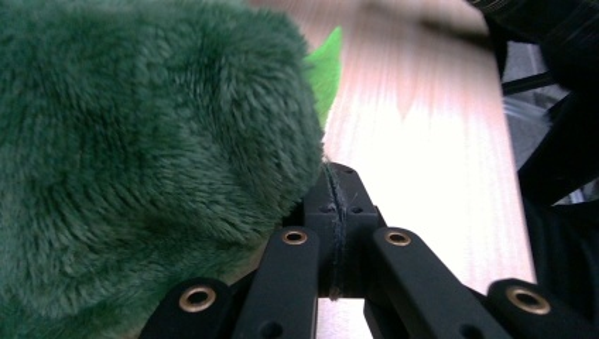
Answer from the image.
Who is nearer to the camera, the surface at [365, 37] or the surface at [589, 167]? The surface at [365, 37].
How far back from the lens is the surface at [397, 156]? 15.8 cm.
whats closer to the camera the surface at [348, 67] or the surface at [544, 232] The surface at [348, 67].
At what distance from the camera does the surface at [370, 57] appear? 19.4 cm.
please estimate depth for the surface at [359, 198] 8.5 cm.
